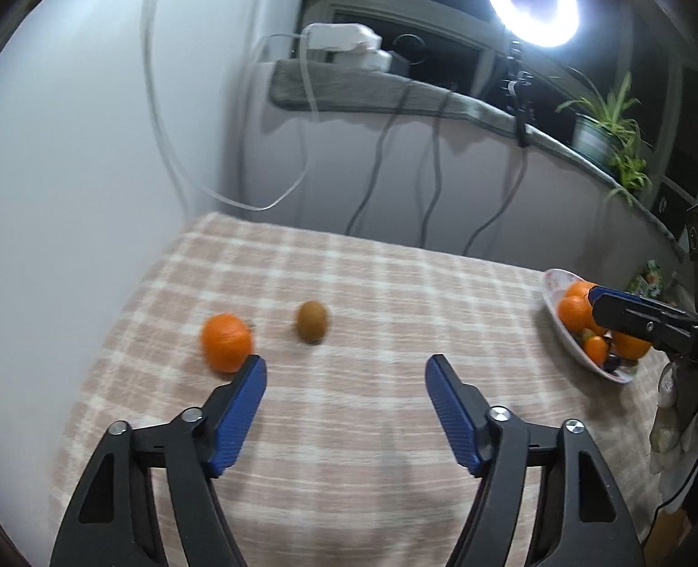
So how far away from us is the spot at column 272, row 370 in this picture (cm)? 17.2 cm
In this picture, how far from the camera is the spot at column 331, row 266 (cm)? 26.1 cm
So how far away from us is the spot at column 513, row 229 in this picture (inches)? 19.5 in
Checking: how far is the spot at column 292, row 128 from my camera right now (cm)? 38.2 cm
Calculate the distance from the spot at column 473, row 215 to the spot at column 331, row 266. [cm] 35.5 cm
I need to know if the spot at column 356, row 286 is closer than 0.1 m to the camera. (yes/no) No
